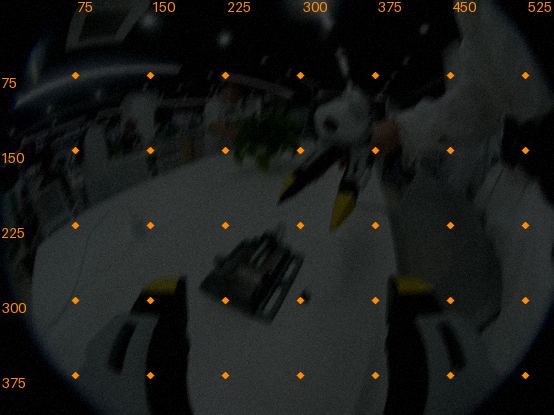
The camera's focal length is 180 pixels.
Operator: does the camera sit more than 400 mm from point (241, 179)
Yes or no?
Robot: Yes
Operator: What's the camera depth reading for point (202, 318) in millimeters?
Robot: 213
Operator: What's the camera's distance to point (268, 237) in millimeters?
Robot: 333
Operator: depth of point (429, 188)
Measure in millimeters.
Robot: 330
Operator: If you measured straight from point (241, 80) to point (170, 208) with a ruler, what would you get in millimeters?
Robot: 5457
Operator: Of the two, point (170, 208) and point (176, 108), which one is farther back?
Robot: point (176, 108)
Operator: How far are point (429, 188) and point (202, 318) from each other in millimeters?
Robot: 525
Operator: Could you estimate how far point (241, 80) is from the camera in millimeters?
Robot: 4496
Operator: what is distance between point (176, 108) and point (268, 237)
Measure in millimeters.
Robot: 6546
